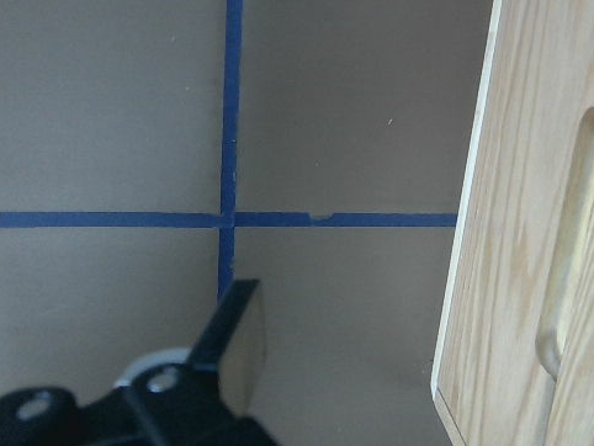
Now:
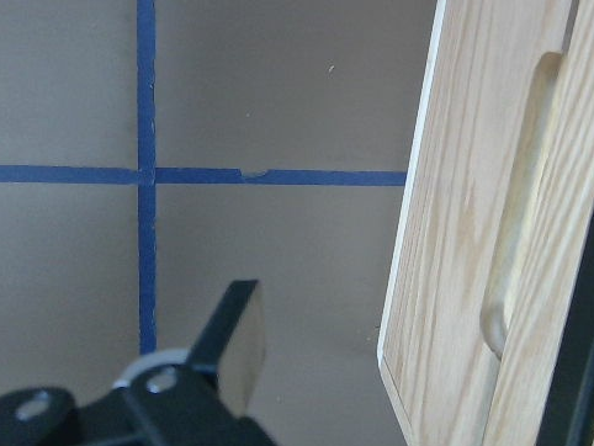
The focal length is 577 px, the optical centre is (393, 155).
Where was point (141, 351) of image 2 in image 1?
hidden
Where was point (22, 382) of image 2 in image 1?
hidden
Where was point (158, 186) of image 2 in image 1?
[237, 229]
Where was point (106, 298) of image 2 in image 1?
[188, 332]
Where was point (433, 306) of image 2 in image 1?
[489, 336]
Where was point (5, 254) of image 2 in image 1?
[102, 291]
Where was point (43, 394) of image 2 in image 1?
on the gripper
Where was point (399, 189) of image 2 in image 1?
[451, 229]
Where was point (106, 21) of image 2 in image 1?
[197, 84]
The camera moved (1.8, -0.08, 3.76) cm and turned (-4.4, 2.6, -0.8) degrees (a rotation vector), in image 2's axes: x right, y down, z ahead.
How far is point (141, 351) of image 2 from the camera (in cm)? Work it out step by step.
Same point in image 1: hidden, so can't triangulate
Depth ≈ 36.7 cm
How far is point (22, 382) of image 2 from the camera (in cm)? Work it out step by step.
Same point in image 1: hidden, so can't triangulate
Depth ≈ 35.5 cm
